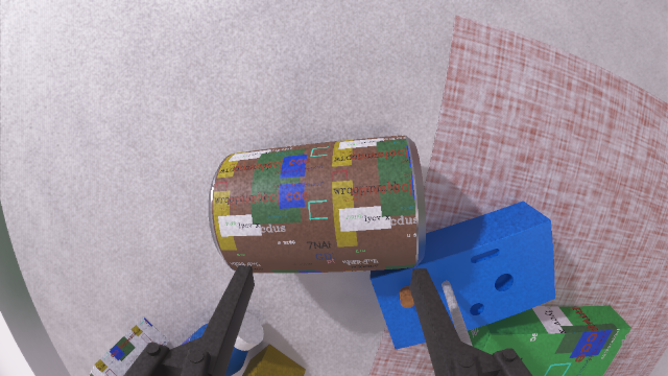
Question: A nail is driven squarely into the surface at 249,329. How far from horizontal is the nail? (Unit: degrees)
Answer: 0°

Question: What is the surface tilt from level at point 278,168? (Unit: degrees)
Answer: 51°

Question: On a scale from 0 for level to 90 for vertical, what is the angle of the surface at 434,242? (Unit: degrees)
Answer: 90°

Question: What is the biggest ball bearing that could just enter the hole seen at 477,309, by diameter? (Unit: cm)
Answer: 1 cm

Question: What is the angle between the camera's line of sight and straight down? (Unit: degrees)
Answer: 16°

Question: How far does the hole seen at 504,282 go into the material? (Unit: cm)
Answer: 1 cm

